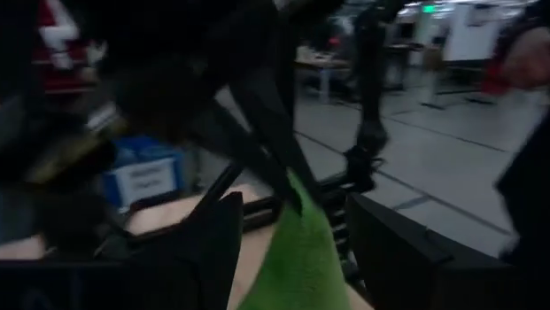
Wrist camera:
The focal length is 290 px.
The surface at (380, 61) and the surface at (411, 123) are 3.60 m apart.
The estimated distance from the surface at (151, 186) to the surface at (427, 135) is 3.16 m.
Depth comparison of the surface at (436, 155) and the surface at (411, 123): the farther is the surface at (411, 123).
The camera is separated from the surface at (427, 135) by 3.47 m.
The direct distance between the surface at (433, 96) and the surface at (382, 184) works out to 3.14 m.
